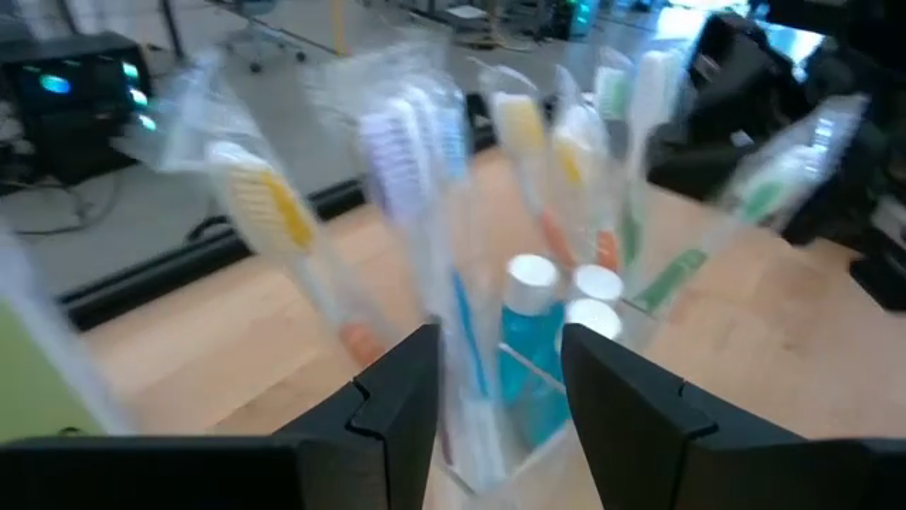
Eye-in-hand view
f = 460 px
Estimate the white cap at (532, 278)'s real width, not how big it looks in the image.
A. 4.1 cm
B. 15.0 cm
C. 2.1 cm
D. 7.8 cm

C

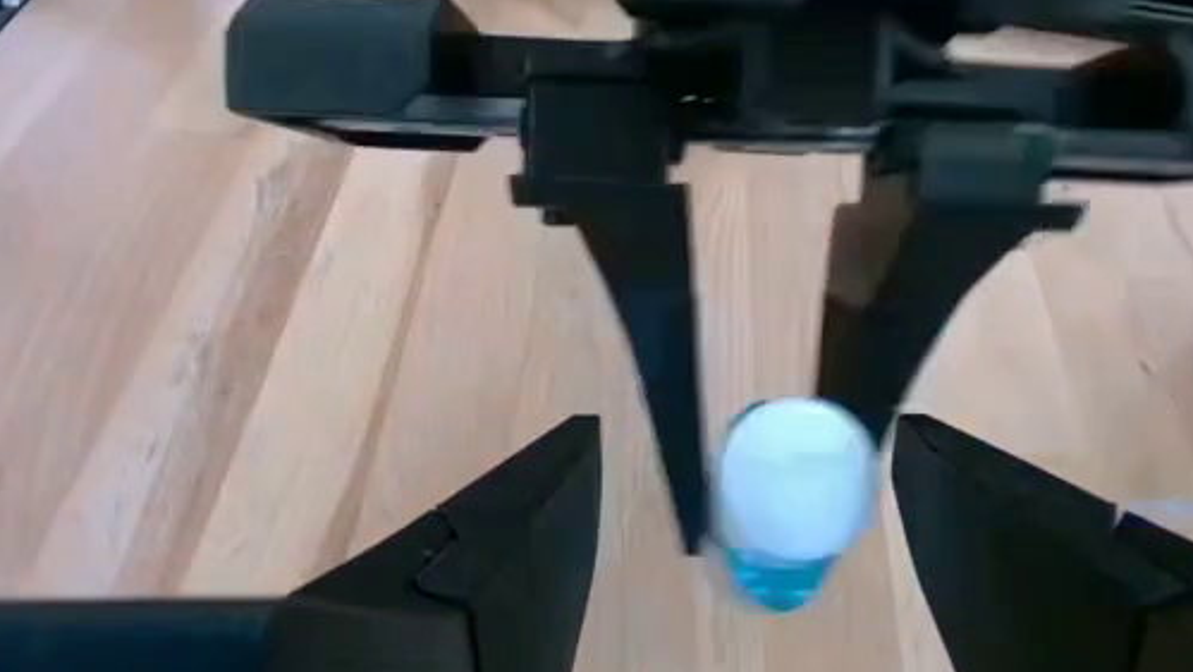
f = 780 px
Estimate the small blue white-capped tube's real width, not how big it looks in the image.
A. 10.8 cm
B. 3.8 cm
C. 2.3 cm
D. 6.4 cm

C

